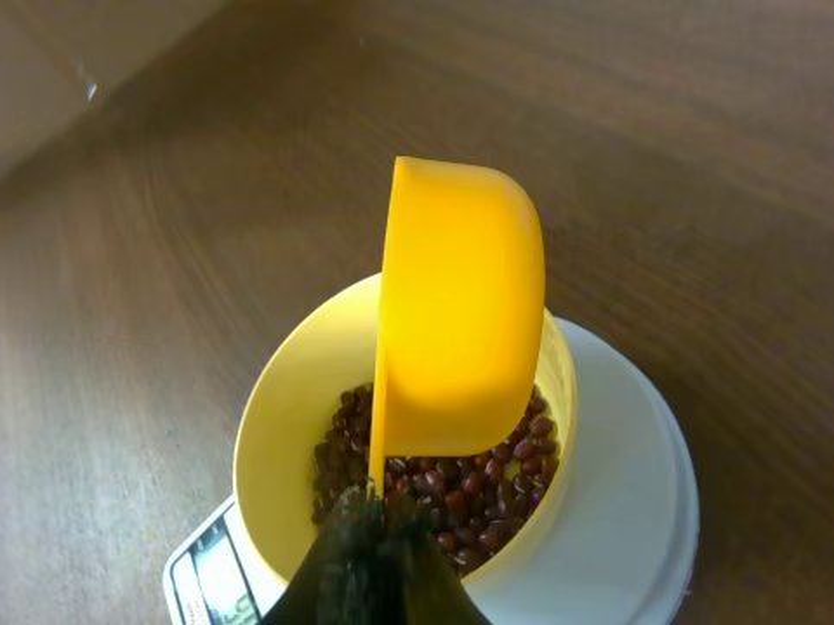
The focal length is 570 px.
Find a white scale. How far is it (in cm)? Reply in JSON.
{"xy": [605, 573], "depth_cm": 17.0}
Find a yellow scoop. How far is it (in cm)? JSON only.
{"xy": [463, 297], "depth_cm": 9.5}
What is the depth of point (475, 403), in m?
0.098
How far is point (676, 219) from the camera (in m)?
0.274
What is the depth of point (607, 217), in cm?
29.3
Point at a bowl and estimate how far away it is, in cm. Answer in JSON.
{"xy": [324, 361], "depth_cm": 22.8}
